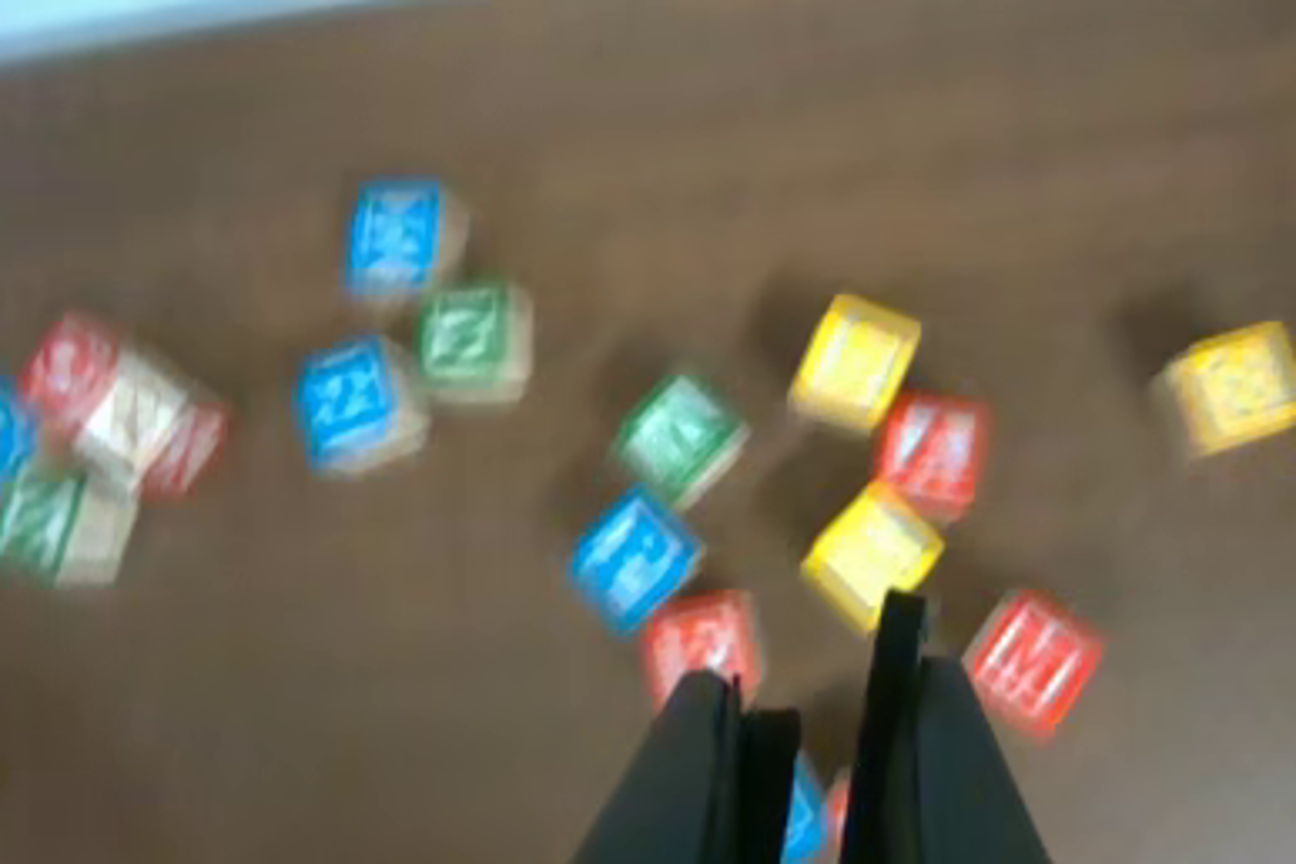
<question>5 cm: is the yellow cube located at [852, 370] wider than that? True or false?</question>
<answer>False</answer>
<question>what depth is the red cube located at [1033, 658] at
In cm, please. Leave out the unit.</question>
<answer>32.9</answer>
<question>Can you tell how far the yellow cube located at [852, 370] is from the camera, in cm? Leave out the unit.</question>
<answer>35.4</answer>
